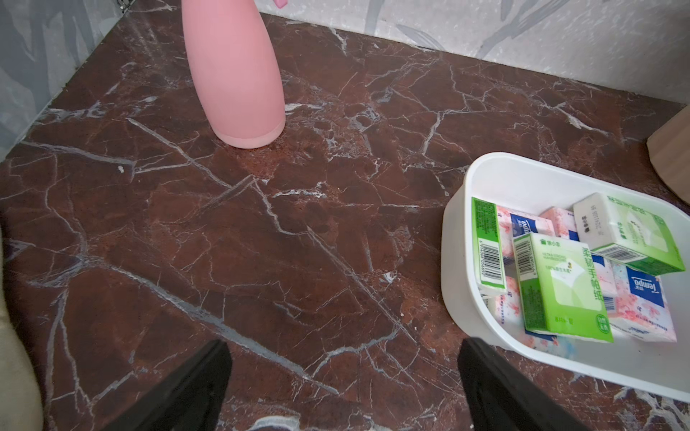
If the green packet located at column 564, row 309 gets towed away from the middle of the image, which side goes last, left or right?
Left
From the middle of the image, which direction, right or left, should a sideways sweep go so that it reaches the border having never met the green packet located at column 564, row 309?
Left
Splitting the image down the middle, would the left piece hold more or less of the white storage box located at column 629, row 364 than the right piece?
Less
